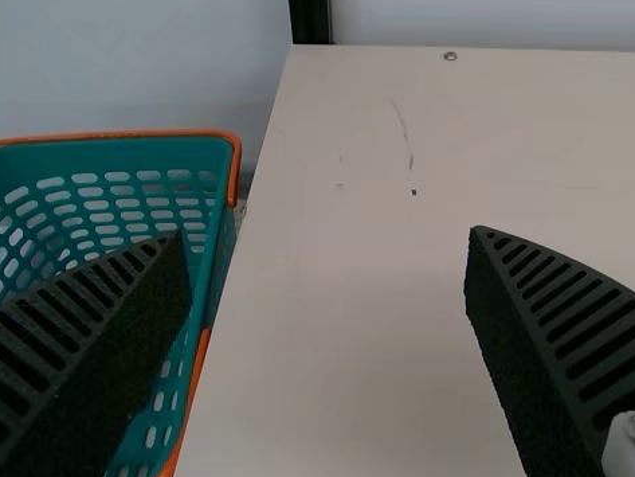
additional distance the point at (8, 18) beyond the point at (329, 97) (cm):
13.8
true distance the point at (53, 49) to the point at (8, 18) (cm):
5.2
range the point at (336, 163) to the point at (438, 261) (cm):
12.6
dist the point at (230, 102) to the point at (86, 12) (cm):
18.5
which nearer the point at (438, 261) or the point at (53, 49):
point at (438, 261)
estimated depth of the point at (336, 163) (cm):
43.1
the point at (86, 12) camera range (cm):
61.4
